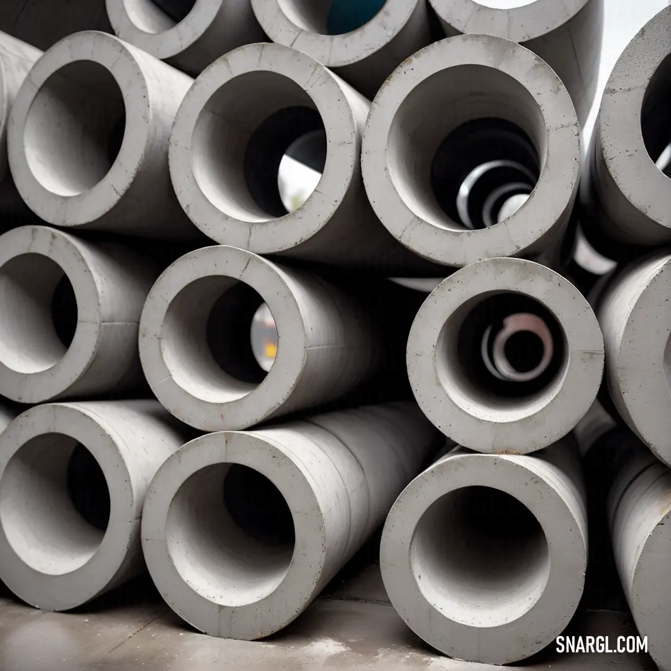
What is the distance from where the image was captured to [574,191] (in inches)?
128

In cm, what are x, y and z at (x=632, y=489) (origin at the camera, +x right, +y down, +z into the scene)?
(149, 77, 356)

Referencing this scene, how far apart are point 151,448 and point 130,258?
3.89 ft

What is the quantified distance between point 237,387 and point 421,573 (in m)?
1.38

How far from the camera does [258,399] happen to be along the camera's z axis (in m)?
3.47

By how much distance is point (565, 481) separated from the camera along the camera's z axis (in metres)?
3.29

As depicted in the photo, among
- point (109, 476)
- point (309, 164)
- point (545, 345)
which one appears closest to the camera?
point (109, 476)

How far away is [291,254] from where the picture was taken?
372 centimetres

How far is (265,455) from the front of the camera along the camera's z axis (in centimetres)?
333

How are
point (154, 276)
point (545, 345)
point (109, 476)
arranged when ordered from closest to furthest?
point (109, 476) < point (154, 276) < point (545, 345)

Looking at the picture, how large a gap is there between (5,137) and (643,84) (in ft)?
11.1

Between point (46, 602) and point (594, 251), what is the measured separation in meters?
4.64

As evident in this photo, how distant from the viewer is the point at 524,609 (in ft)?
9.96

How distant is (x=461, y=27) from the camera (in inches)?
154

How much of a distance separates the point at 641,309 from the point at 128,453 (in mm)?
2513

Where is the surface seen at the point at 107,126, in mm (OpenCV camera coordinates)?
(-1477, -1356, 4598)

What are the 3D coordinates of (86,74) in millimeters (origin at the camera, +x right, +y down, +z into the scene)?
(-1426, -1490, 4051)

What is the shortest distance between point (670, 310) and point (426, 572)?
5.18ft

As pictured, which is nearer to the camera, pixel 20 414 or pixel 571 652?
pixel 571 652

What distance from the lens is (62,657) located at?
313cm

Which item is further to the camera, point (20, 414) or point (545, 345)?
point (545, 345)

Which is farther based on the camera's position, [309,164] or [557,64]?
[309,164]

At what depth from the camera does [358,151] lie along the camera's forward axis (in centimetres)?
356
